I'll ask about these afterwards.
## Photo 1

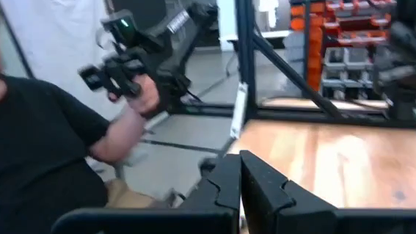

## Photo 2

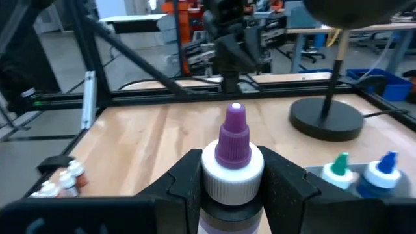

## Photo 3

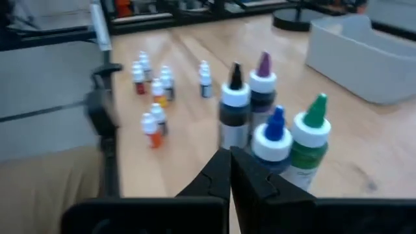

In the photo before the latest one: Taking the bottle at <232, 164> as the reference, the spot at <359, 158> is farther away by 296 mm.
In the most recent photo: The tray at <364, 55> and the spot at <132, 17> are 612 mm apart.
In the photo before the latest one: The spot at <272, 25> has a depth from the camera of 351 mm.
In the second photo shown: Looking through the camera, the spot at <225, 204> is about 89 mm away.
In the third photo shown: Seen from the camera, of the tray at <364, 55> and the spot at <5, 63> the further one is the spot at <5, 63>.
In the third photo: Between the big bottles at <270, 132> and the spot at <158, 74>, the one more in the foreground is the big bottles at <270, 132>.
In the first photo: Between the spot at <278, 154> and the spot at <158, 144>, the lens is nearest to the spot at <278, 154>.
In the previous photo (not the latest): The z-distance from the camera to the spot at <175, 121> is 516 mm.
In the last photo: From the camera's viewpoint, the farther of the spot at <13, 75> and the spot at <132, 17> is the spot at <13, 75>.
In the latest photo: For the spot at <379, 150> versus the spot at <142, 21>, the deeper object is the spot at <142, 21>.
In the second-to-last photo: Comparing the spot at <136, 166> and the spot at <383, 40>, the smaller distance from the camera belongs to the spot at <136, 166>.
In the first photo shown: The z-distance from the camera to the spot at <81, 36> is 2052 mm.
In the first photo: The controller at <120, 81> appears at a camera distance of 558 mm.
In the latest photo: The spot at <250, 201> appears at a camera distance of 71 mm.
